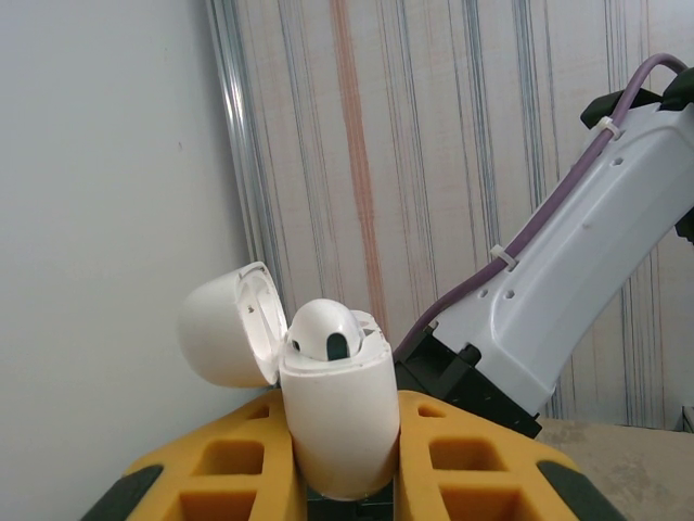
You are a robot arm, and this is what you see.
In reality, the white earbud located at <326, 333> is 0.5 inches wide.
